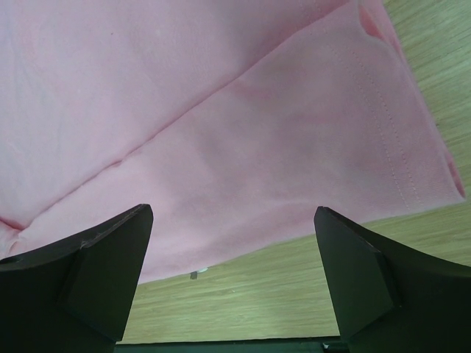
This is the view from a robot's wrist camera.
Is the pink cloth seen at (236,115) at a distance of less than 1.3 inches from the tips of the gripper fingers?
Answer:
No
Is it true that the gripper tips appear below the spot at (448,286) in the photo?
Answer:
No
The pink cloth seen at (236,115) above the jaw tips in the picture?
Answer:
Yes
